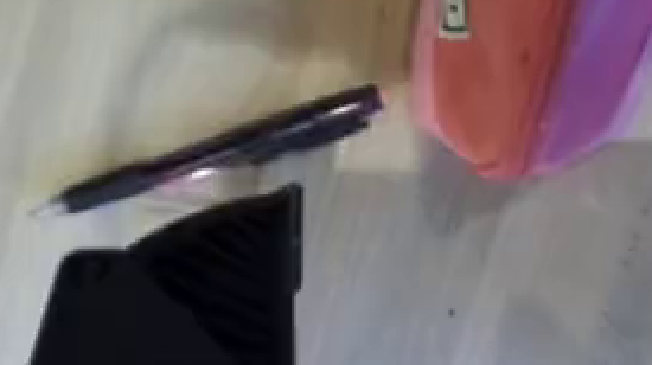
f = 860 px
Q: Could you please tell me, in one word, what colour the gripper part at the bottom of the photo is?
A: Black
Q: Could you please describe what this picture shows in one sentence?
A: A slightly blurry view of a dark pen lying on a pale surface, with part of an orange and purple pouch at the upper right and a black gripper part at the bottom left.
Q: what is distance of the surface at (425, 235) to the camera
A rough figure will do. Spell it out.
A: thirty-three centimetres
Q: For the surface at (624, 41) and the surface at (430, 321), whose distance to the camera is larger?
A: the surface at (430, 321)
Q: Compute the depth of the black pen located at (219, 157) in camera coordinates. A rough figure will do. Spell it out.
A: thirty-three centimetres
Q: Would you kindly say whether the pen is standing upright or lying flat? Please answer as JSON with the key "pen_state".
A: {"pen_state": "lying flat"}
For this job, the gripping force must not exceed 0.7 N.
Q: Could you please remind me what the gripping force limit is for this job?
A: No more than 0.7 N
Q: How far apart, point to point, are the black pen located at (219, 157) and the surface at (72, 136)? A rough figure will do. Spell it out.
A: six centimetres
